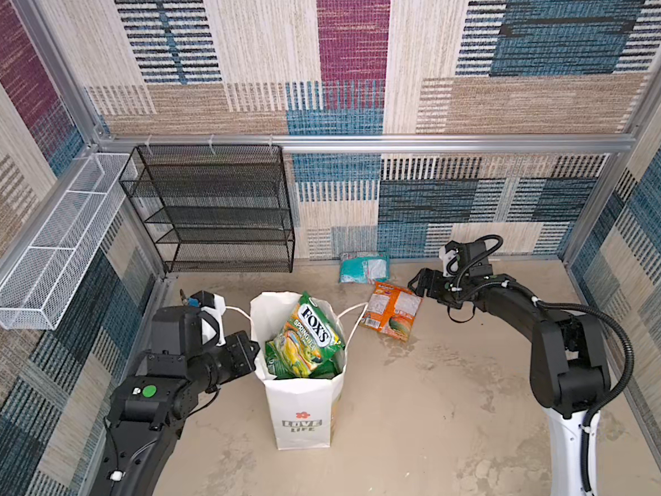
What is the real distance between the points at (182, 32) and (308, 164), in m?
0.366
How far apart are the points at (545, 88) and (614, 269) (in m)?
0.478
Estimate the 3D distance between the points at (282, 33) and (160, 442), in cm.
74.7
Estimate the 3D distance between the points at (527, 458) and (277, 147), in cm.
85.1
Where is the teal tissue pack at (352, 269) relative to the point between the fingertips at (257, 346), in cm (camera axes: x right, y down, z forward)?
17.2, -17.0, 43.6
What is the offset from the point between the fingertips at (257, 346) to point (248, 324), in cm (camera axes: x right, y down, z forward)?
-1.8, -3.8, 1.3
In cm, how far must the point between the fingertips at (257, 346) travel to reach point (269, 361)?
11.1
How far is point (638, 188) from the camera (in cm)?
98.5
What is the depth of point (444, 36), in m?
0.820
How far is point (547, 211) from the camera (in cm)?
117.7
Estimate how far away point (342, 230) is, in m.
1.201
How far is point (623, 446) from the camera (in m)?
0.907
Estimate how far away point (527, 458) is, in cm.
87.8
